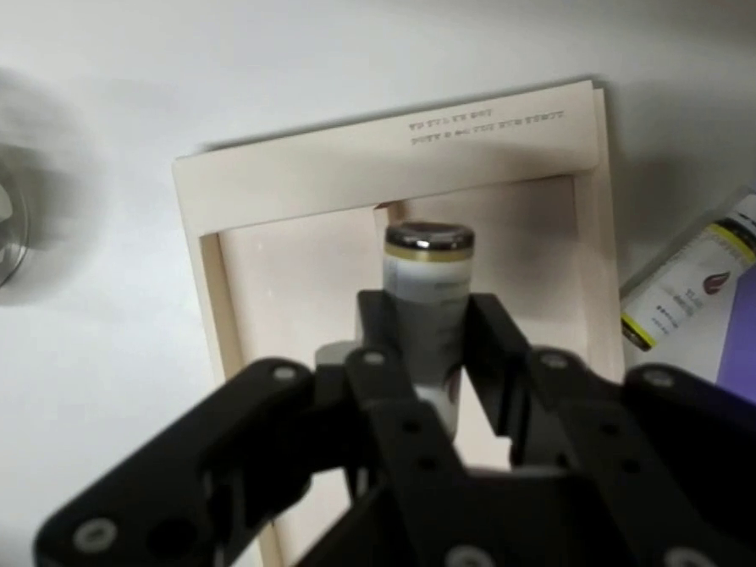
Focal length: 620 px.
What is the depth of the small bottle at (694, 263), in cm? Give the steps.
True size ≈ 2.3 cm
Edges: (681, 248), (719, 291)
Size in the image = sqrt((719 - 681)^2 + (291 - 248)^2) = 57 px
Depth = focal length * true size / size in the image = 620 * 2.3 / 57 = 25.0 cm
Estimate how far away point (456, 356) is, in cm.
16.2
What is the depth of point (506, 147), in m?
0.26
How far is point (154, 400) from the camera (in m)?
0.33
